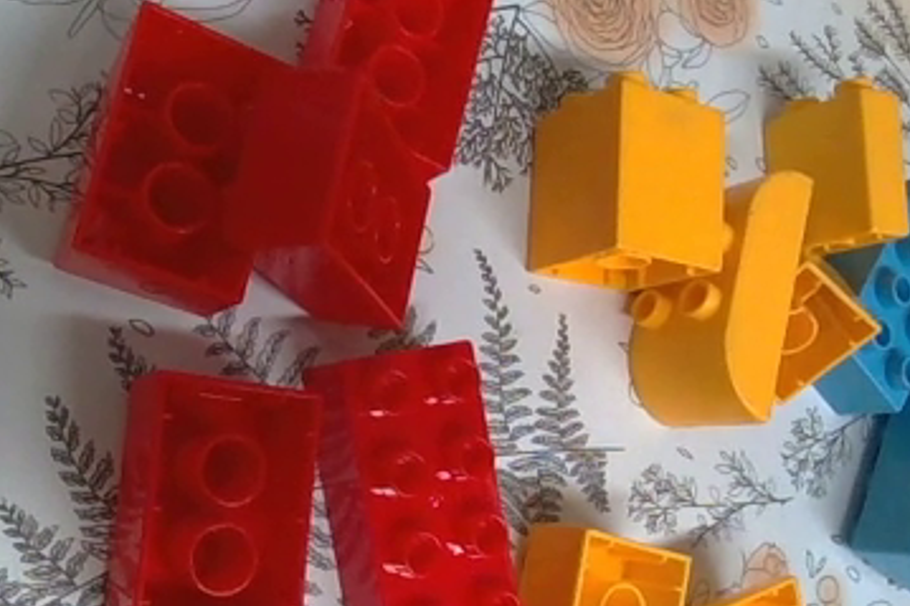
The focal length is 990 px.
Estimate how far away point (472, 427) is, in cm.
20.4
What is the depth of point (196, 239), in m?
0.18
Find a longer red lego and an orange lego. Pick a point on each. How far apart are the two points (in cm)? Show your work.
Longer red lego: at (404, 450), depth ≈ 19.4 cm
Orange lego: at (602, 599), depth ≈ 21.4 cm
Difference in the image plane ≈ 5.6 cm
Depth difference = 21.4 - 19.4 = 2.0 cm
Distance = √(difference in the image plane² + depth difference²) = √(5.6² + 2.0²) = 5.9 cm
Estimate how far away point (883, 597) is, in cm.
29.0
